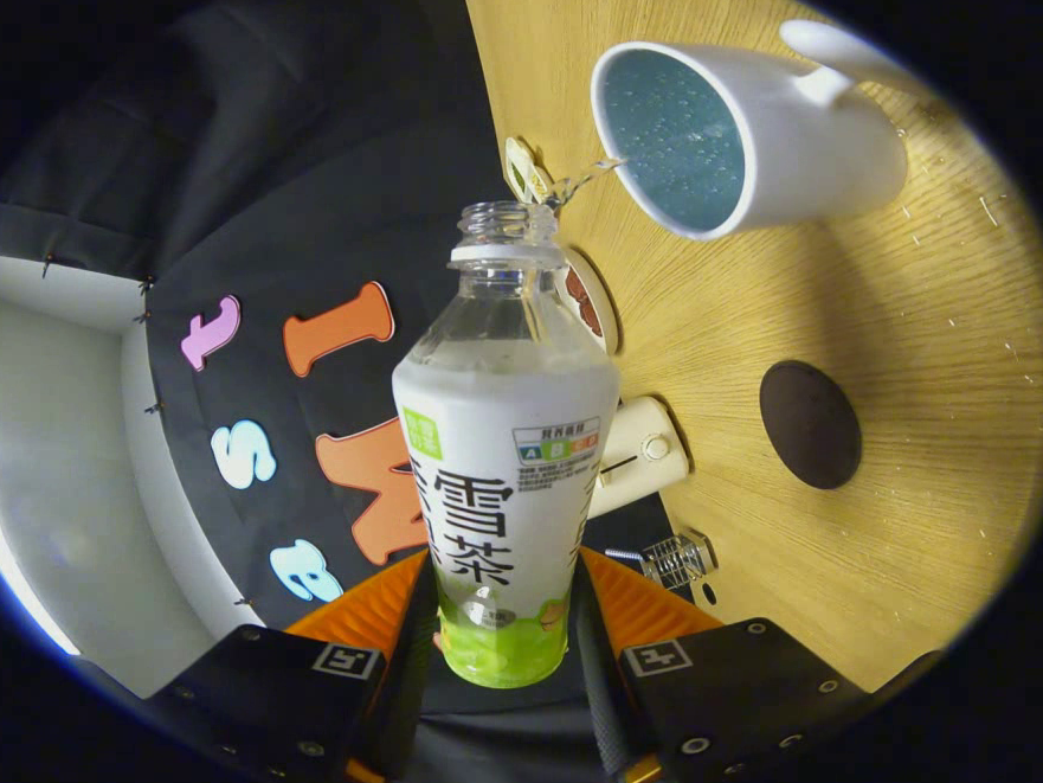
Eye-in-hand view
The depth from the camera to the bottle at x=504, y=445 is 82 millimeters.
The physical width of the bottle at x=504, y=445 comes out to 50 millimeters.
